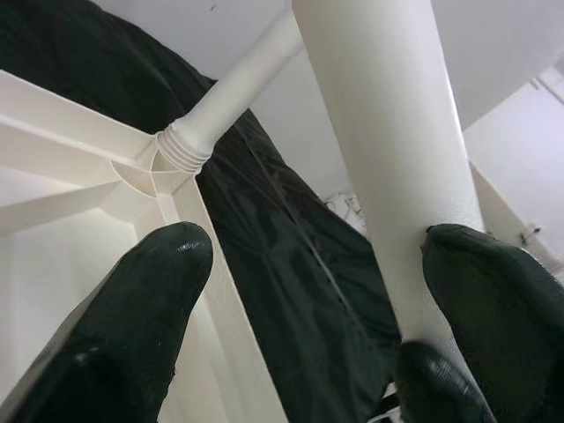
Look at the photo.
the spot at [285, 64]/the spot at [404, 110] closer to camera: The spot at [404, 110].
the spot at [353, 94]/the spot at [131, 267] closer to camera: The spot at [131, 267].
the spot at [184, 235]/the spot at [114, 230] closer to camera: The spot at [184, 235].
distance camera to the spot at [408, 353]: 10.5cm.
measured distance the spot at [131, 267] to the spot at [114, 230]: 23.4cm.
